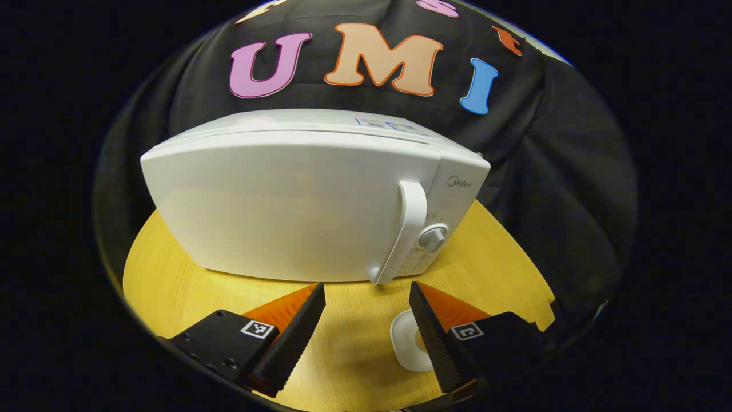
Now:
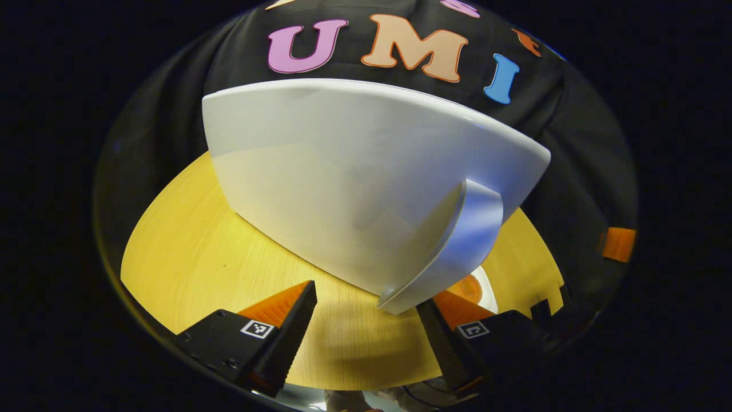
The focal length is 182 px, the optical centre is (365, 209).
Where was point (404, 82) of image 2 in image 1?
[373, 100]
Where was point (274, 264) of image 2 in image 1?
hidden
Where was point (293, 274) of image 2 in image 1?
hidden
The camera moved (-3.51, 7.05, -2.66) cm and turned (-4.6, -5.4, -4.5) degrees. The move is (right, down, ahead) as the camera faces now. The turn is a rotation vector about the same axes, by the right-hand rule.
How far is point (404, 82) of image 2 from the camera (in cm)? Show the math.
Match in image 1: (373, 100)
Lens distortion: too large to triangulate
Depth by eye ≈ 47.1 cm
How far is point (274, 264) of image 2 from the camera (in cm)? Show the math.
Match in image 1: hidden, so can't triangulate
Depth by eye ≈ 22.6 cm
